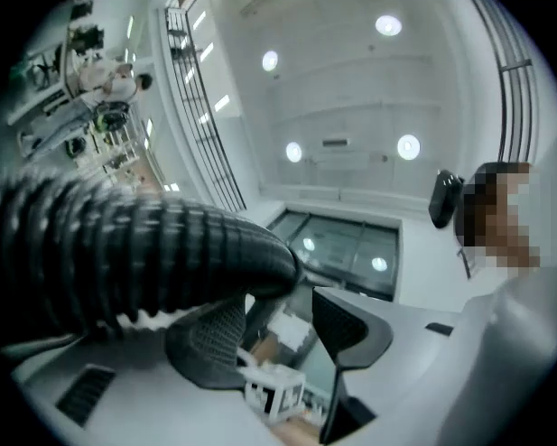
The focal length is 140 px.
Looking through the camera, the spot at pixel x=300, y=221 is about 4.25 meters away.
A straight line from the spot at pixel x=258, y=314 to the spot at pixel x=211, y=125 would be 5.14 meters long.
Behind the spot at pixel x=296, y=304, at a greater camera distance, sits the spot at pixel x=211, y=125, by 1.25 meters.
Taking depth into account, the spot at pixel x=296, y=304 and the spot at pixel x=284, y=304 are 0.21 meters apart.
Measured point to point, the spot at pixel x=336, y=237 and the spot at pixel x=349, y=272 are 1.19 meters apart.
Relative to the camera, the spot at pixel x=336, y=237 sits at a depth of 3.40 meters.
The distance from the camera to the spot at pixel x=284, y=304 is 2.27 meters.
